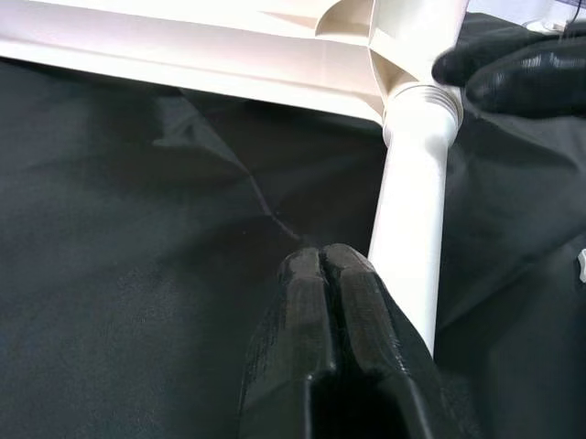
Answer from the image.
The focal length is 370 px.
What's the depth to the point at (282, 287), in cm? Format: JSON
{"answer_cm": 7.3}
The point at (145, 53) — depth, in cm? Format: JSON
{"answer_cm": 28.7}
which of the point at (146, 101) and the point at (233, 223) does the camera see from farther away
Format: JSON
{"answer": "point at (146, 101)"}
